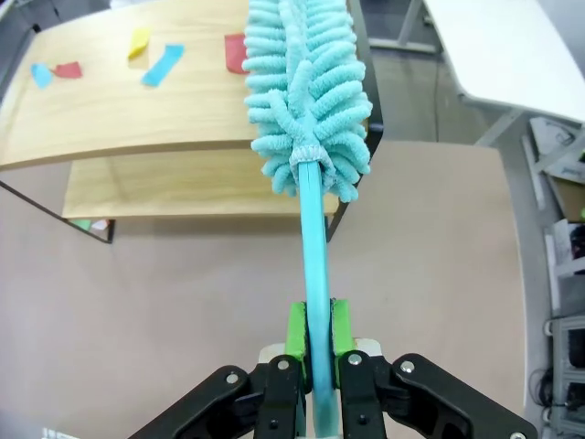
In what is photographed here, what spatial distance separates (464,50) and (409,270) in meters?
0.615

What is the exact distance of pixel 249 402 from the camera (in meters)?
0.097

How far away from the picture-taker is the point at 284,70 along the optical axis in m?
0.142

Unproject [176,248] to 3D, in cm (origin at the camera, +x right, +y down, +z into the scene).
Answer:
(-21.0, 4.0, 55.4)

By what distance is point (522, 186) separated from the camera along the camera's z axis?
5.308ft

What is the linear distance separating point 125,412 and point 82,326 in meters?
0.176

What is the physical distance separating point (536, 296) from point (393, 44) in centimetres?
162.5

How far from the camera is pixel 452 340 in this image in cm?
52.4

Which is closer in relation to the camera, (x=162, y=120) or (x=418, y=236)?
(x=162, y=120)

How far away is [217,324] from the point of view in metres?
0.521

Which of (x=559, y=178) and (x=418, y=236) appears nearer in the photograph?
(x=418, y=236)

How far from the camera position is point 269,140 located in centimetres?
14.3

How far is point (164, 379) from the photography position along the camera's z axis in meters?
0.491

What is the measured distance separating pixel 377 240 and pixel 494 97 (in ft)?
1.647

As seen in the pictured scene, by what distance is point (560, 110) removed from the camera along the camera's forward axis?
69.4 centimetres

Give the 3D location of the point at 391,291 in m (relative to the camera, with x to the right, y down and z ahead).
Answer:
(0.161, 0.112, 0.545)

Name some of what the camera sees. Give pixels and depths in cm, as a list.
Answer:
- teal duster [305,100]: 13.4 cm

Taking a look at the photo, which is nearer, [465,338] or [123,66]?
[123,66]
